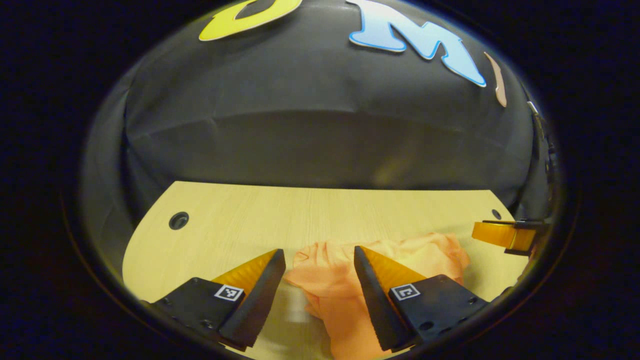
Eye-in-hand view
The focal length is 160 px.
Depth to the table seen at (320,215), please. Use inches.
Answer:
13.2 inches from the camera.
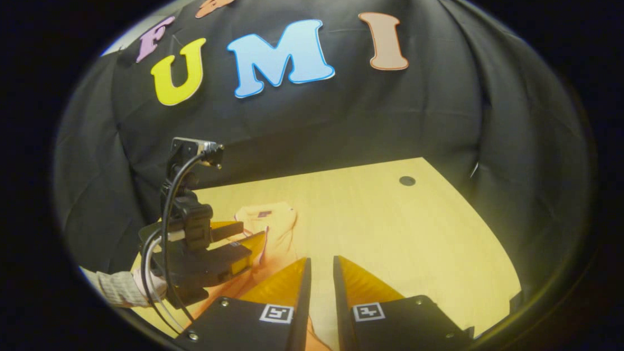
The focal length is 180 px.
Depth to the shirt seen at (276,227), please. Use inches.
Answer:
17.0 inches from the camera.
